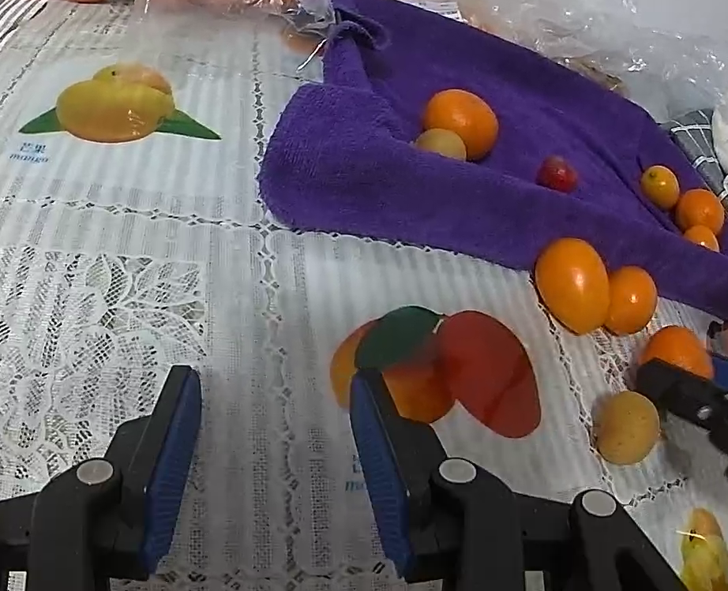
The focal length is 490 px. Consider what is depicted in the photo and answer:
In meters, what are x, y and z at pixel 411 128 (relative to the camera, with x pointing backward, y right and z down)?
(-0.251, 0.028, -0.089)

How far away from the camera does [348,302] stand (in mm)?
168

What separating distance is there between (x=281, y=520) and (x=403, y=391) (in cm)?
5.8

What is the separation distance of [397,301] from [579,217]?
0.317 ft

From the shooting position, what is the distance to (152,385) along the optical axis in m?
0.124

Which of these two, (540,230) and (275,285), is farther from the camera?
(540,230)

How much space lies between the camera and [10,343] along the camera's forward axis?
0.366 feet

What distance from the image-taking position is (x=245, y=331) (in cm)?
14.6

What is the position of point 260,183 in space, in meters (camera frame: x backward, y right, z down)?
(-0.169, -0.037, -0.040)

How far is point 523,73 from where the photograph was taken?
34.8 centimetres

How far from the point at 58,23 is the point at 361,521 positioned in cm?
30.2

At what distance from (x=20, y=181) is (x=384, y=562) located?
0.179 m

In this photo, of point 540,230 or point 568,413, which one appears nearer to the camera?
point 568,413

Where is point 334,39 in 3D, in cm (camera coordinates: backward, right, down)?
(-21.1, -1.1, -12.3)

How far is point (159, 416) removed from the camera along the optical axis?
92mm

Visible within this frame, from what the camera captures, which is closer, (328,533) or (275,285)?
(328,533)

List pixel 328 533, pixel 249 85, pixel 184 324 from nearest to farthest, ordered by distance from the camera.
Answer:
pixel 328 533 < pixel 184 324 < pixel 249 85

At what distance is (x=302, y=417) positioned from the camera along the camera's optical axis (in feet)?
0.447

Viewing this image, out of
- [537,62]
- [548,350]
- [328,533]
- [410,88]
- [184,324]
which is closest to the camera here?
[328,533]

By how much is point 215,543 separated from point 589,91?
1.390ft

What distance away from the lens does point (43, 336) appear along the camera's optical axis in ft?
0.386

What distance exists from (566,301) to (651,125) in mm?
318

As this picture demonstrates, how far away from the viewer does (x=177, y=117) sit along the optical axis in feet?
0.644
